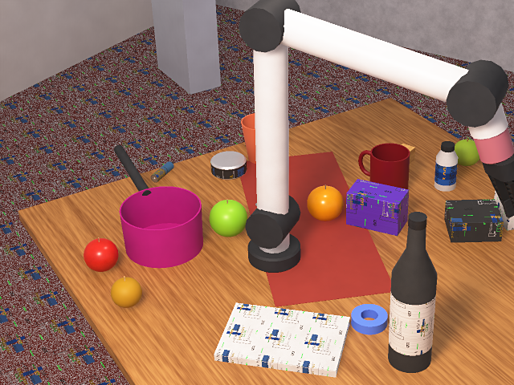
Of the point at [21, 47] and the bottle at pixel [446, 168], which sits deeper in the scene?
point at [21, 47]
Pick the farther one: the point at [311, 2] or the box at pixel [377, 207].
point at [311, 2]
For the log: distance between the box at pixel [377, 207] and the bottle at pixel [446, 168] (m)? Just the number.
0.23
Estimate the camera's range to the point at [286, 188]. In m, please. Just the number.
1.88
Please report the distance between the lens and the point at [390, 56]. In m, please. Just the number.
1.61
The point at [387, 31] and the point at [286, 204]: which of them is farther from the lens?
point at [387, 31]
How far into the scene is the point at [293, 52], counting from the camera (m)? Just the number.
4.64
